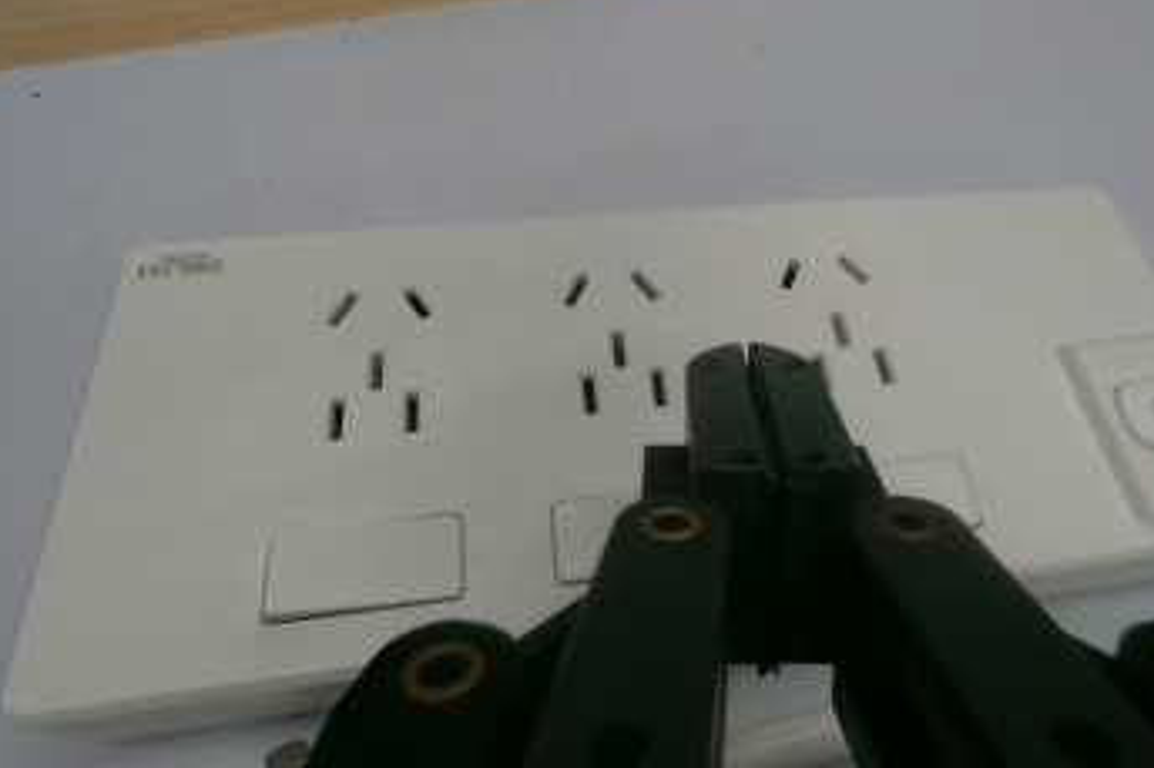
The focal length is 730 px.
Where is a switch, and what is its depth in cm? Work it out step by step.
Pixel: (347, 568)
Opposite edges: (267, 575), (461, 562)
Span in the image = √((461 - 267)² + (575 - 562)²) = 194 px
True span ≈ 2.9 cm
Depth = focal length · true span / span in the image = 730 · 2.9 / 194 = 10.9 cm
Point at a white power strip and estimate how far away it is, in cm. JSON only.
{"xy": [380, 397], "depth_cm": 12.8}
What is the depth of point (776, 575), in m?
0.079
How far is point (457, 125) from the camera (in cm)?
19.8
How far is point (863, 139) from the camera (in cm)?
21.0
